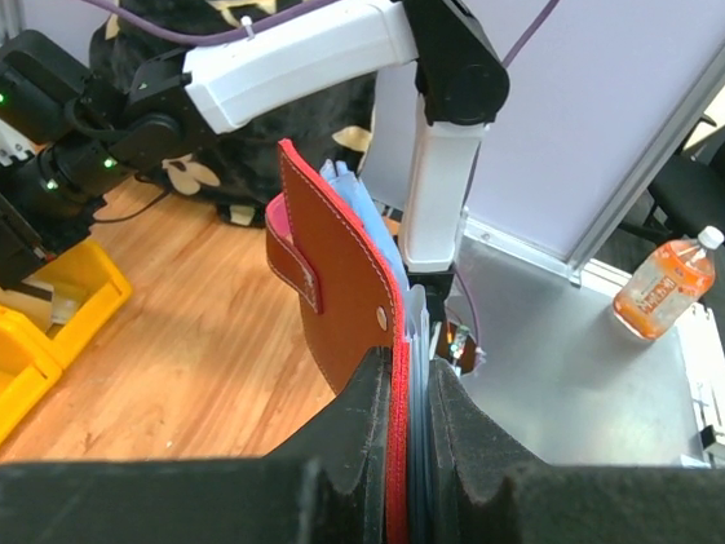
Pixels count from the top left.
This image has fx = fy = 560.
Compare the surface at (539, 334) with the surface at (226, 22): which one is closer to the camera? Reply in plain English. the surface at (226, 22)
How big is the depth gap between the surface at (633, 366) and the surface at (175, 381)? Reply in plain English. The surface at (633, 366) is 21.1 cm farther back.
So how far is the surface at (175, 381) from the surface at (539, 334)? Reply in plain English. approx 51.0 cm
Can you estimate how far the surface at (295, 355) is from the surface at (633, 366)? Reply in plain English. Looks like 52.4 cm.
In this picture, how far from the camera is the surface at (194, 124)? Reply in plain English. Approximately 46.4 cm.
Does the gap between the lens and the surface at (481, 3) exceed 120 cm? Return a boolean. False
